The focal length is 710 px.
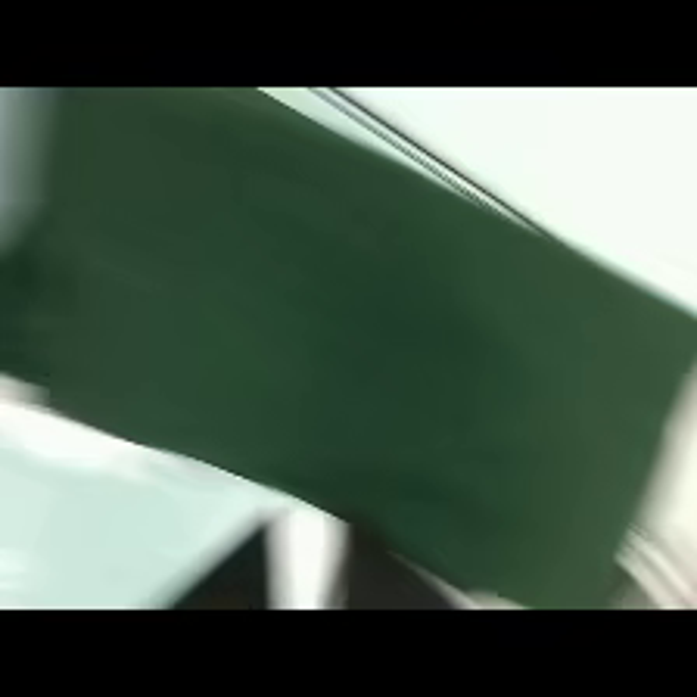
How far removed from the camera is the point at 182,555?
0.45 m

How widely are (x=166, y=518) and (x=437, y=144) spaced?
10.48 inches

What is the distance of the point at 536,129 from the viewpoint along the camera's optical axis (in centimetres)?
37.0

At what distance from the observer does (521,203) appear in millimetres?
379

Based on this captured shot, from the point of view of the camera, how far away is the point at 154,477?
431 millimetres

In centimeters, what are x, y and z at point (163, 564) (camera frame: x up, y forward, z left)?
(-11.1, 44.7, 8.7)

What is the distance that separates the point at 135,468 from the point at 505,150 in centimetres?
27.5

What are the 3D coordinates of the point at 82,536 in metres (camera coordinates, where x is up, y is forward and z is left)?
(-0.092, 0.440, 0.136)

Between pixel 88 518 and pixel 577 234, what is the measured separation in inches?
12.86

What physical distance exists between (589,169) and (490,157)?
0.05 m

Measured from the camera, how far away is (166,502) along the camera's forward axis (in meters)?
0.44

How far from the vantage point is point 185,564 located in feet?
1.47

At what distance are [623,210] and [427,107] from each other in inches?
4.68

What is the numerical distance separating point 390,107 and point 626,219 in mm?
140

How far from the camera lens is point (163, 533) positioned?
0.44 metres

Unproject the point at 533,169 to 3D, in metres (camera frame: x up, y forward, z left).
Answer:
(0.114, 0.375, -0.121)

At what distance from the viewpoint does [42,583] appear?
446 millimetres

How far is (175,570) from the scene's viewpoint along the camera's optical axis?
44.8 cm
